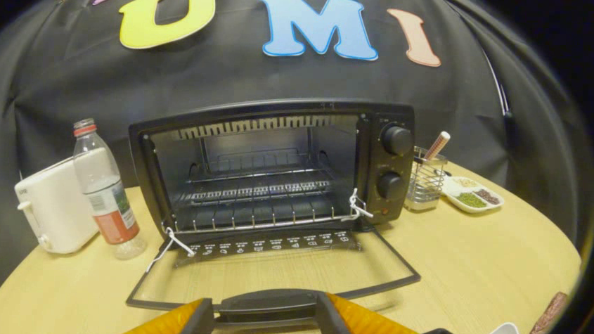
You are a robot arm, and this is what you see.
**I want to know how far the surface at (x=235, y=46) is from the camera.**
52.2 cm

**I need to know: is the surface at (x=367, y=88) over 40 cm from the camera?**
yes

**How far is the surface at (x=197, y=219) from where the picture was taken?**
29.4 cm

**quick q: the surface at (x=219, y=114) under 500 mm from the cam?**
yes

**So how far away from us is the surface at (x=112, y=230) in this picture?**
22.0 cm

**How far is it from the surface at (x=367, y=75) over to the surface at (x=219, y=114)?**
56.6 cm

